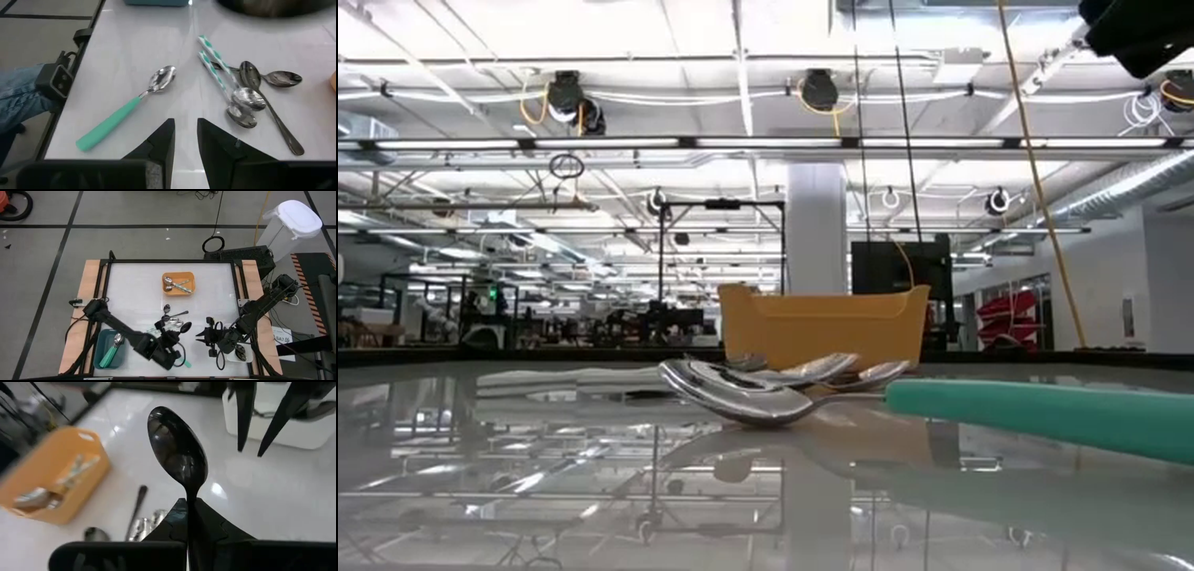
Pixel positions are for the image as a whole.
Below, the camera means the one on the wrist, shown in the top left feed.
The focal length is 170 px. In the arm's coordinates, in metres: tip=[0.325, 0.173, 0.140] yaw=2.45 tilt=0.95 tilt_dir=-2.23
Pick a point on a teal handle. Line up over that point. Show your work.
Teal handle: at (124, 114)
Where the gripper would land: (181, 167)
Gap right in the picture ≈ -0.083 m
Gap up in the picture ≈ 0.072 m
Picture right, in the arm's axes = (cos(yaw), sin(yaw)) = (cos(2.45), sin(2.45)) = (-0.770, 0.638)
Picture up, in the arm's axes = (-sin(yaw), cos(yaw)) = (-0.638, -0.770)
Move = gap right × picture right + gap up × picture up = -0.083 × (-0.770, 0.638) + 0.072 × (-0.638, -0.770) = (0.018, -0.108) m
New position = tip + move = (0.325, 0.173) + (0.018, -0.108) = (0.343, 0.065) m
Length of the move = √(0.018² + (-0.108)²) = 0.109 m
Lined up before moving (within 0.02 m)? 0.109 ≥ 0.02, so no
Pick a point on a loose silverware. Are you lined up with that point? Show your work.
Loose silverware: at (242, 90)
Where the gripper would land: (181, 167)
Gap right in the picture ≈ 0.105 m
Gap up in the picture ≈ 0.117 m
Picture right, in the arm's axes = (cos(yaw), sin(yaw)) = (cos(2.45), sin(2.45)) = (-0.770, 0.638)
Picture up, in the arm's axes = (-sin(yaw), cos(yaw)) = (-0.638, -0.770)
Move = gap right × picture right + gap up × picture up = 0.105 × (-0.770, 0.638) + 0.117 × (-0.638, -0.770) = (-0.155, -0.023) m
New position = tip + move = (0.325, 0.173) + (-0.155, -0.023) = (0.170, 0.150) m
Length of the move = √((-0.155)² + (-0.023)²) = 0.157 m
Lined up (within 0.02 m)? 0.157 ≥ 0.02, so no
